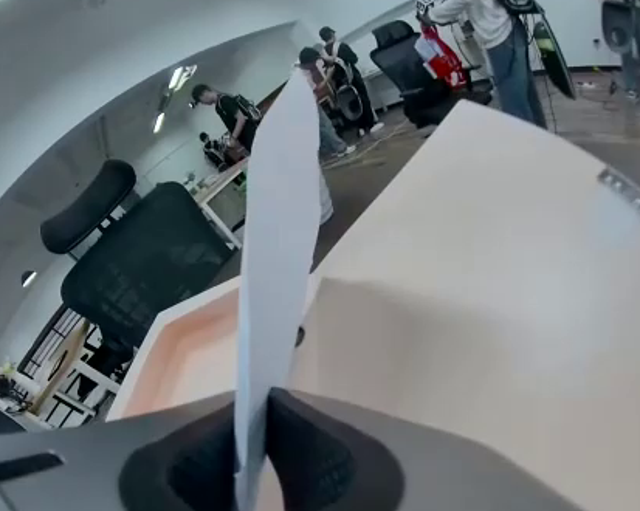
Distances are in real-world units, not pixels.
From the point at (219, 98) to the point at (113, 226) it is 236.1 cm.
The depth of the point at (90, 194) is 50.3 cm.
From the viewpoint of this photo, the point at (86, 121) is 141.6 cm away.
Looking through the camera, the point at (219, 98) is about 217.3 cm away.
